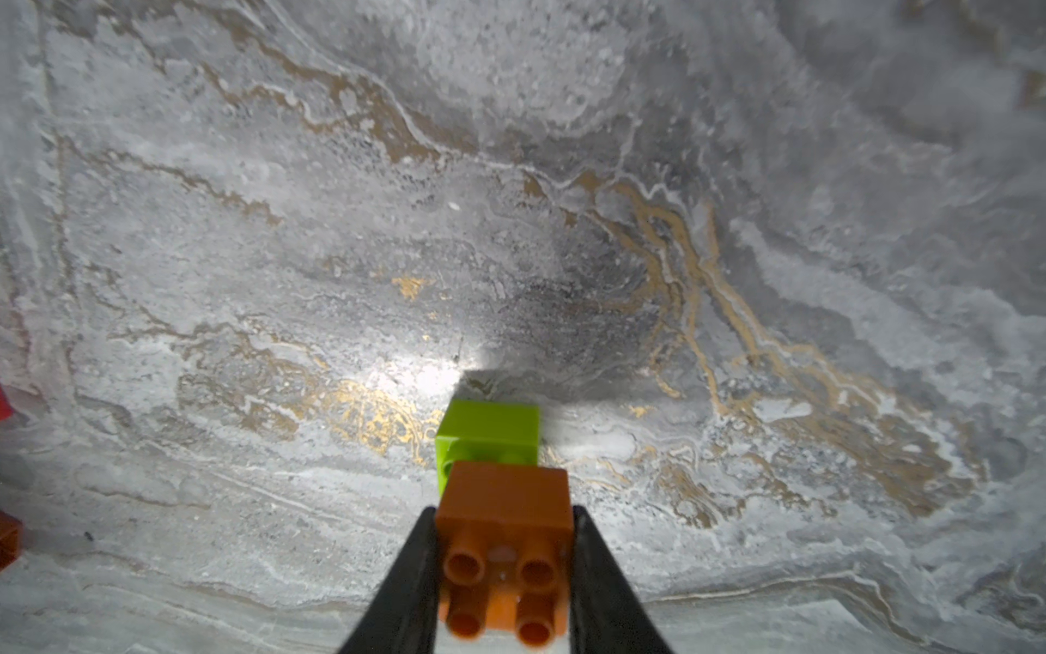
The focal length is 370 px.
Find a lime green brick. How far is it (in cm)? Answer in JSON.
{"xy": [489, 431], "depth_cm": 11.2}
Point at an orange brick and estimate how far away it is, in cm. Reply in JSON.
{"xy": [504, 498], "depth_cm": 8.7}
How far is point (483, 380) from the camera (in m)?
0.124
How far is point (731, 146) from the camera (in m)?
0.092
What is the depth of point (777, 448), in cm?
11.9
